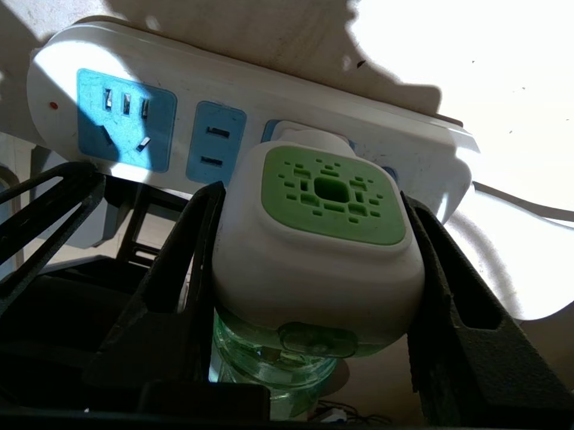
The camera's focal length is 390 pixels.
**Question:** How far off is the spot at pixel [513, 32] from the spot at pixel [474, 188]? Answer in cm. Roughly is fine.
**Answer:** about 7 cm

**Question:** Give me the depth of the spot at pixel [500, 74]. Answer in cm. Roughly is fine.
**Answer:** about 15 cm

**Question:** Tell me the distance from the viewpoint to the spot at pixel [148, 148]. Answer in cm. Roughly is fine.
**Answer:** about 16 cm

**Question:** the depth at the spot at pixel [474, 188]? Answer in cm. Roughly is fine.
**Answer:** about 18 cm

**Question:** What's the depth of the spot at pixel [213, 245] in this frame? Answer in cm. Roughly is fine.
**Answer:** about 9 cm

